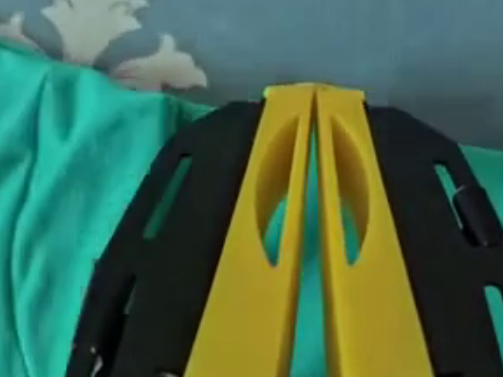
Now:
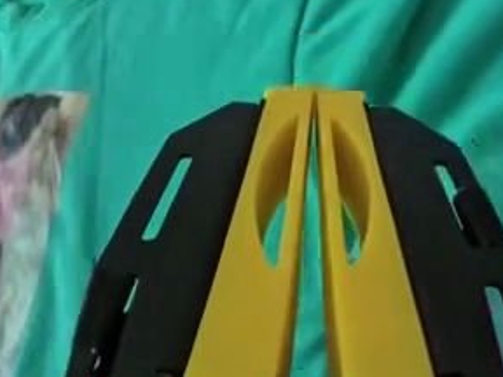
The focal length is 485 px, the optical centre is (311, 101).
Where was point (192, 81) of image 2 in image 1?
out of view
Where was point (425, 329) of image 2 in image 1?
on the gripper
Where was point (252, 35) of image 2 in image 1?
out of view
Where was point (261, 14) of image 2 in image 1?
out of view
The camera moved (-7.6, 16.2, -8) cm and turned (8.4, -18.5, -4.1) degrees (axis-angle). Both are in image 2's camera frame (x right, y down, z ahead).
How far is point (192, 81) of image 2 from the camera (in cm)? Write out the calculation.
In image 1: out of view, so can't triangulate
Depth ~ 33.7 cm
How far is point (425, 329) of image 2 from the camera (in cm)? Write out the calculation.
In image 1: it moves with the camera, so can't triangulate
Depth ~ 6.6 cm
